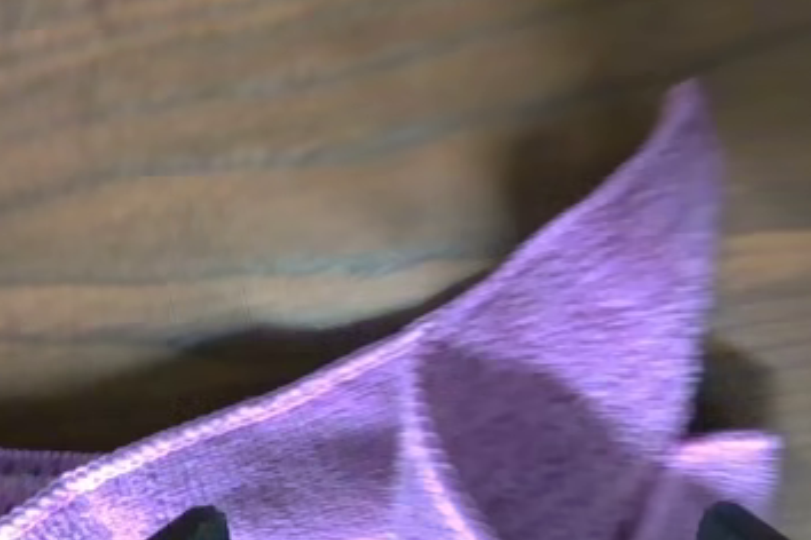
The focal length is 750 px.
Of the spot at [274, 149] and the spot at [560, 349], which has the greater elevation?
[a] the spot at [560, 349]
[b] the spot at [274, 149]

[a] the spot at [560, 349]

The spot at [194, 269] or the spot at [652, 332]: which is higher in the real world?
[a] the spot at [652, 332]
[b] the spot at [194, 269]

[a] the spot at [652, 332]

